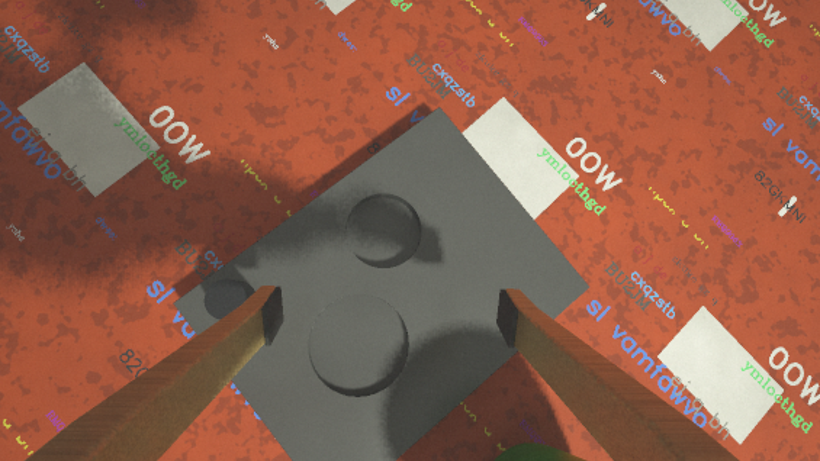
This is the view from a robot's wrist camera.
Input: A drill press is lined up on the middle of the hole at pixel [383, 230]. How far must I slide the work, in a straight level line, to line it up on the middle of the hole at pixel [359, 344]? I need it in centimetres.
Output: 6.1
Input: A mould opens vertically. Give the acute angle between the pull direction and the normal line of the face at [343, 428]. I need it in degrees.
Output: 0
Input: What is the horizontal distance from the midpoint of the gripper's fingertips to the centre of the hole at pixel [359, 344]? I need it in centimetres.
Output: 2.5
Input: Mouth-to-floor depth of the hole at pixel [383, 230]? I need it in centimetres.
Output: 0.9
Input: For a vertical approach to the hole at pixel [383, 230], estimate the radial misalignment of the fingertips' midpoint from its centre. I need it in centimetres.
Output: 3.9
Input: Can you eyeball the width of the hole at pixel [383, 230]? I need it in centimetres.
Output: 4.1
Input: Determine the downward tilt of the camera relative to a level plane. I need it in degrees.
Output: 78
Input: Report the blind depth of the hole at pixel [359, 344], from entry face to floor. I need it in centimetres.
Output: 0.6
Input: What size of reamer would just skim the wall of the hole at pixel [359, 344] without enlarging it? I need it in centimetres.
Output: 5.2
